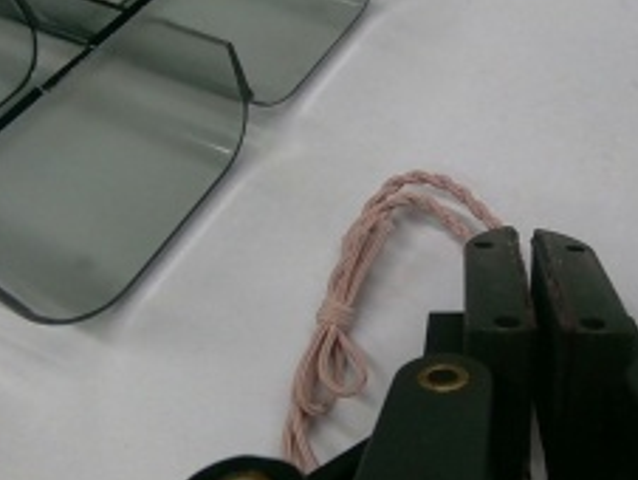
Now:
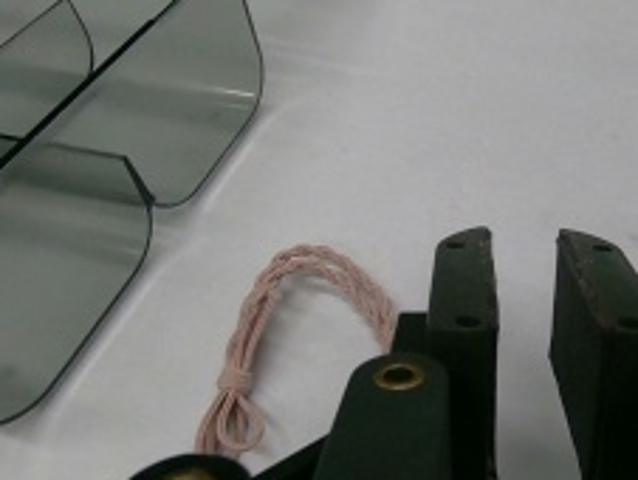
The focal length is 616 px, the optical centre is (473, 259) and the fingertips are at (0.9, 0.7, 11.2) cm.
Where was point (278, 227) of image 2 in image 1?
[382, 143]
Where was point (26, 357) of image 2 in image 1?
[106, 250]
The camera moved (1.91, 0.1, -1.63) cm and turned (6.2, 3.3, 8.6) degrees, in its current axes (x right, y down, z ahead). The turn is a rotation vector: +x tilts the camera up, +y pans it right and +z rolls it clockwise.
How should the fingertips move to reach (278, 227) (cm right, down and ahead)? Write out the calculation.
Match in image 1: (382, 143)
Lens distortion: small
With the camera's turn undone = (382, 143) rotated by (-6.2, -3.3, -8.6) degrees = (336, 227)
Parallax in x = 336 − 278 = 58 px
Pixels from centre = 336 − 473 = -137 px
Depth = (focal length × move right − pixels from centre × move ahead) / parallax = (616 × 1.91 − (-137) × (-1.63)) / 58 = (1176.56 − 223.31) / 58 = 953.25 / 58 = 16.4 cm
Right of the camera = (x − centre x) × depth / focal length = (278 − 473) × 16.4 / 616 = -5.2 cm
Down from the camera = (y − centre y) × depth / focal length = (227 − 259) × 16.4 / 616 = -0.9 cm
From the fingertips = (right, down, depth) − fingertips = (-5.2, -0.9, 16.4) − (0.9, 0.7, 11.2) = (-6.1, -1.6, 5.2) cm
Between the fingers? no
